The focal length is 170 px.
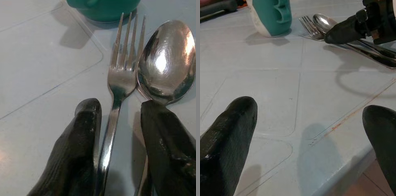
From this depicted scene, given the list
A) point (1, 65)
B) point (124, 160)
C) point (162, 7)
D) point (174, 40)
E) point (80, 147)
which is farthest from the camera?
point (162, 7)

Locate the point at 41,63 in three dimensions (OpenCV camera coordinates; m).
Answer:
(-0.049, -0.030, 0.144)

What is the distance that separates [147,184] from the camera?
0.285 feet

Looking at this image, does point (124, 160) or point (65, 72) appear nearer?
point (124, 160)

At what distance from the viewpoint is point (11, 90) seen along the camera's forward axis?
0.130 m

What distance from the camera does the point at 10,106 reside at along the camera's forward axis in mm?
122

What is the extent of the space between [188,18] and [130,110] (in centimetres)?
12.2

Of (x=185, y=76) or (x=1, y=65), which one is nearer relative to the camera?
(x=185, y=76)

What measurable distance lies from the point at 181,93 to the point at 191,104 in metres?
0.010

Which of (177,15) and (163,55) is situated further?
(177,15)

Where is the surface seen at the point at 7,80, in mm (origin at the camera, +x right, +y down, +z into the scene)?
(-74, -14, 136)

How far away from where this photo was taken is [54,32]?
167 millimetres

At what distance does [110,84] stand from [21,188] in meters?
0.083

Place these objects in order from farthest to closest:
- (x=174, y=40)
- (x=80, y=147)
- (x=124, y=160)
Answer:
(x=174, y=40), (x=124, y=160), (x=80, y=147)

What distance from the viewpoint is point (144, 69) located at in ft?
0.404

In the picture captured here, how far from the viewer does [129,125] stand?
0.105 metres

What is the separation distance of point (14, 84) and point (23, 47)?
1.75 inches

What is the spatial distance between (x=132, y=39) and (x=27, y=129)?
109 mm

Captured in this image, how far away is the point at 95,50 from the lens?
146mm

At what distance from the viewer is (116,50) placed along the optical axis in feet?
0.461

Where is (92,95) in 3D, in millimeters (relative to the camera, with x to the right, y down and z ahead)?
(-4, -2, 120)

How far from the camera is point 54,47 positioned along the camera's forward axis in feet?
0.506

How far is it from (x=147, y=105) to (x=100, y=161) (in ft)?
0.143
